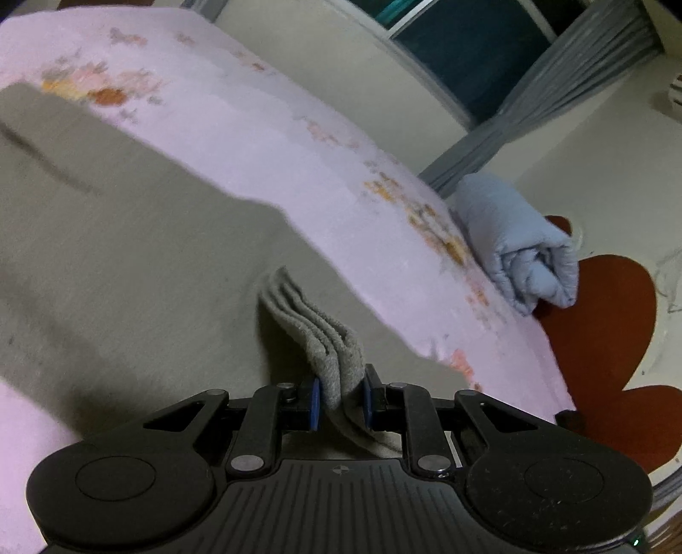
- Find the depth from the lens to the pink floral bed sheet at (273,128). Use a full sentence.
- The distance from the camera to the pink floral bed sheet at (273,128) is 19.7 inches.
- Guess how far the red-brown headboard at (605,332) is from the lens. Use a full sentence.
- From the viewpoint of this photo, the red-brown headboard at (605,332) is 35.4 inches away.
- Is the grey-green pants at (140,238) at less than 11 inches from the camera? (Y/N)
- Y
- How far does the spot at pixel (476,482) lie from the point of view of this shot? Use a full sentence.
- The spot at pixel (476,482) appears at a camera distance of 2.1 inches.
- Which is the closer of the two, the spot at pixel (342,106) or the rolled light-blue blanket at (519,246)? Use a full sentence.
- Between the spot at pixel (342,106) and the rolled light-blue blanket at (519,246), the one closer to the camera is the rolled light-blue blanket at (519,246).
